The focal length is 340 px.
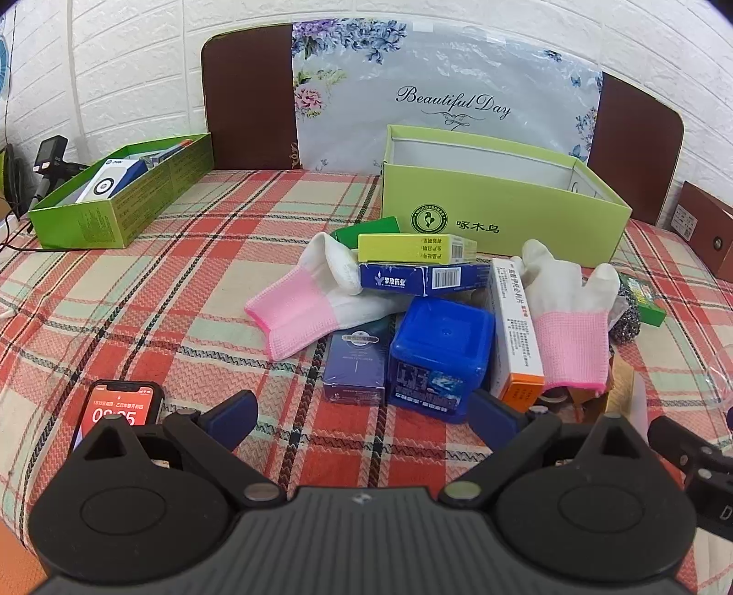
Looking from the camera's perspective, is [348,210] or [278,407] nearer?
[278,407]

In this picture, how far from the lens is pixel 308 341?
233 millimetres

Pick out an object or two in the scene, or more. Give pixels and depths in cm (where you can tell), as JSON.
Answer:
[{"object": "white-and-blue box", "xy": [112, 182], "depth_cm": 34.0}, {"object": "plaid bedspread", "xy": [191, 294], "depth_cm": 28.2}, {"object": "blue tub", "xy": [439, 358], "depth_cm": 17.6}, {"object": "light green box", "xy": [499, 220], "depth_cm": 30.5}, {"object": "phone", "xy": [116, 414]}]

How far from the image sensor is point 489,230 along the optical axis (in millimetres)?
316

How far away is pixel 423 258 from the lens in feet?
0.70

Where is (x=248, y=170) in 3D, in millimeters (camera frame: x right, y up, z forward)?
(-194, 241, 529)

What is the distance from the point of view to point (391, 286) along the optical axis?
217 millimetres

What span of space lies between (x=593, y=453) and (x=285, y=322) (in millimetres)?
213

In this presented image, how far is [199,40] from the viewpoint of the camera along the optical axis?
386 mm

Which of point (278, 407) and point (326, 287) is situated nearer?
point (278, 407)

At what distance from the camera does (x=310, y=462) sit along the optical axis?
0.591 ft

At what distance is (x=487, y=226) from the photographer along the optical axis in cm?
31.3

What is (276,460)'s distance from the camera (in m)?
0.18

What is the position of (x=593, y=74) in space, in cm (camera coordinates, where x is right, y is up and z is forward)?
(35.4, 36.0, 33.2)

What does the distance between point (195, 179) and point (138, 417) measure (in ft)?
1.40

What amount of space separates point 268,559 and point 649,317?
39.2 centimetres

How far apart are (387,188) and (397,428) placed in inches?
8.23

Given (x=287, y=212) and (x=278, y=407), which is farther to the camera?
(x=287, y=212)
